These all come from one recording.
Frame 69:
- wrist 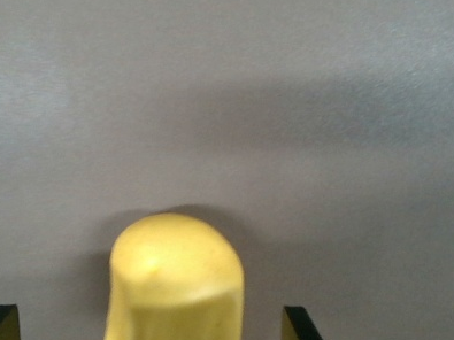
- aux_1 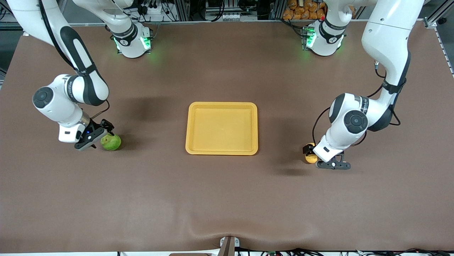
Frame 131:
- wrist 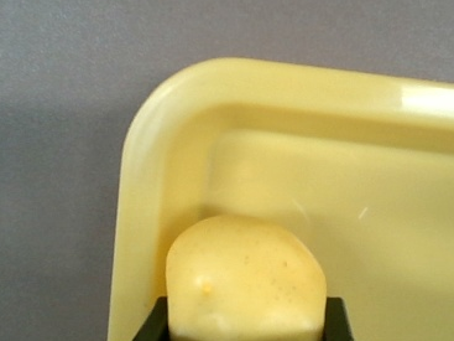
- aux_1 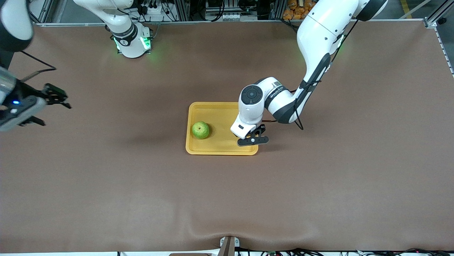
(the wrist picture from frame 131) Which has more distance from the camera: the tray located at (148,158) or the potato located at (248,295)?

tray

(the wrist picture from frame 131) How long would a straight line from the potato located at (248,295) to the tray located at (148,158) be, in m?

0.065

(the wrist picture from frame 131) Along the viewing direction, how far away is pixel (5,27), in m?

0.190

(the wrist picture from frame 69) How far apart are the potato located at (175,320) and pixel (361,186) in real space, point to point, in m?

0.092

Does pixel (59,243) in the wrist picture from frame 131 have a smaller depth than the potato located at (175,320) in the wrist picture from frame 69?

no

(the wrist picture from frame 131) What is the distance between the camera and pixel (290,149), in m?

0.182

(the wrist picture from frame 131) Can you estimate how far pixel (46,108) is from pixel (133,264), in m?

0.070

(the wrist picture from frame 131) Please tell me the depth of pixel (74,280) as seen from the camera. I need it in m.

0.200

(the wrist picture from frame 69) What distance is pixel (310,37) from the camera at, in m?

0.178

